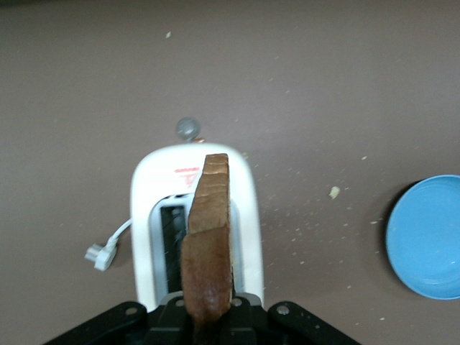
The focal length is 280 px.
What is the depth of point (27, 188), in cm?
42.0
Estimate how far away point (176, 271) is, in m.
0.280
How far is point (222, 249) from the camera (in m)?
0.109
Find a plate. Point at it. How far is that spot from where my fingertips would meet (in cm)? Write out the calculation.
Where the fingertips would meet: at (215, 280), depth ≈ 16.4 cm
Plate: at (424, 223), depth ≈ 45.1 cm
Ahead = object depth - fingertip depth = 45.1 - 16.4 = 28.7 cm
Right of the fingertips ≈ 32.4 cm
Down from the fingertips ≈ 1.6 cm
Total distance = sqrt(ahead^2 + right^2 + down^2) = sqrt(28.7^2 + 32.4^2 + 1.6^2) = 43.3 cm
